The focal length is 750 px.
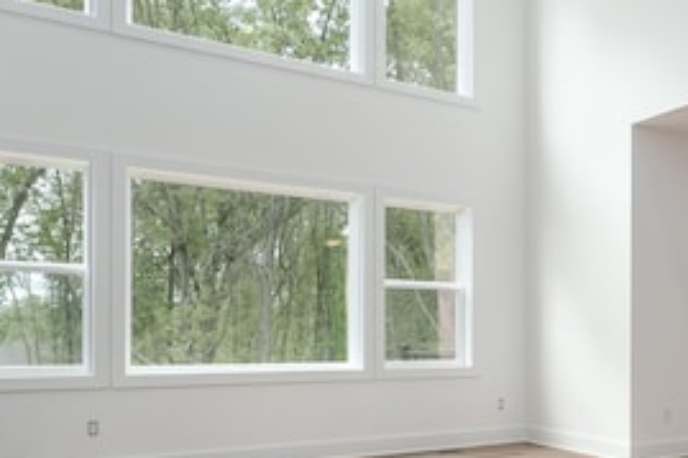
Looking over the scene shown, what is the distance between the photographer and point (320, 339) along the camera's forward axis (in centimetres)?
609

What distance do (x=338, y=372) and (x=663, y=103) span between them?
127 inches

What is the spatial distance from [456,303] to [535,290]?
2.48 feet

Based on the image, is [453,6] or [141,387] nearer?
[141,387]

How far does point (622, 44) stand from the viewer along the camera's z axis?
5862 mm

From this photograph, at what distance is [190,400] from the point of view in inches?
219

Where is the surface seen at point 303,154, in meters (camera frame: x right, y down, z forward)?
(-0.26, -0.54, 6.14)

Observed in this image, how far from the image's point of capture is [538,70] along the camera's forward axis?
6915mm

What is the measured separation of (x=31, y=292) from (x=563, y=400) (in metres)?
4.02

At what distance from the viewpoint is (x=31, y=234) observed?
5.50 metres

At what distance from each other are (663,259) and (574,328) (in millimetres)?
956

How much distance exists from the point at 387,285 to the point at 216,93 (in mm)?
1894

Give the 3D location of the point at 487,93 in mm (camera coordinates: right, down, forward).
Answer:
(1319, -1204, 6874)

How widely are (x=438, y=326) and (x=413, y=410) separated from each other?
779 millimetres

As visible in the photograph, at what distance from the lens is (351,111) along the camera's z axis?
635 centimetres

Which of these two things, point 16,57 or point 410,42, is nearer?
point 16,57

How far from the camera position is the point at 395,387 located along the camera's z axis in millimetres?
6134

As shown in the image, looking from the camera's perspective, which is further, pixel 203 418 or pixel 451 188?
pixel 451 188

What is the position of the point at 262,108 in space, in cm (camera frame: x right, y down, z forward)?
(-54, -86, 608)

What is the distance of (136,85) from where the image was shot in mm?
5785

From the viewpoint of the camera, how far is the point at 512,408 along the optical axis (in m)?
6.53
